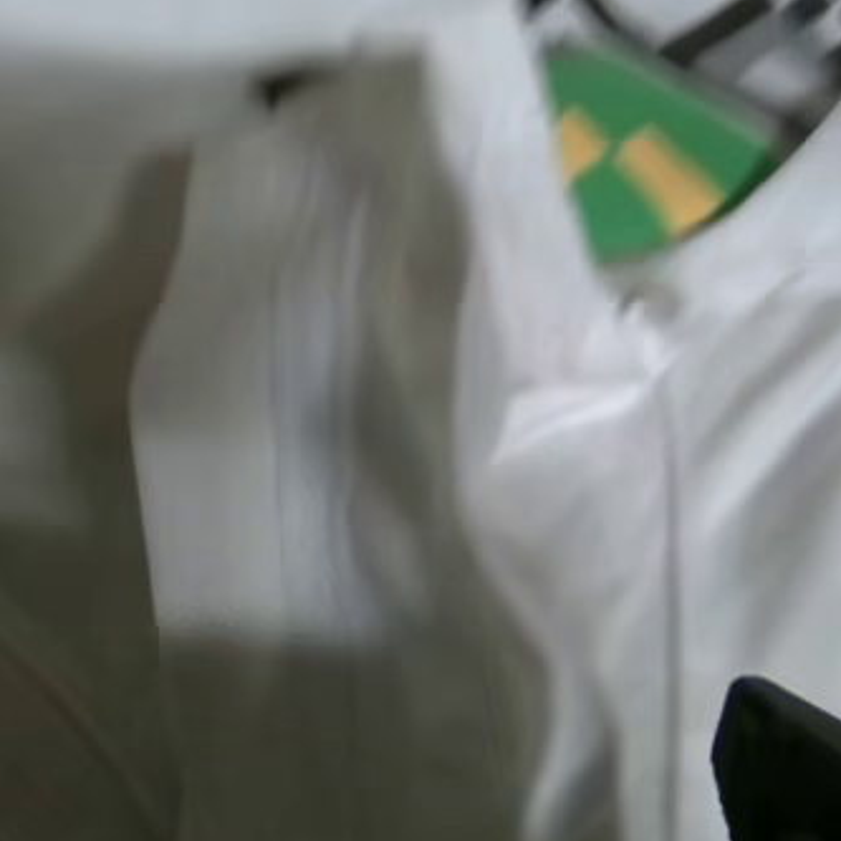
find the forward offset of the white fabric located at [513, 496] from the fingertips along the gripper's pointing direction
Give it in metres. 0.041 m
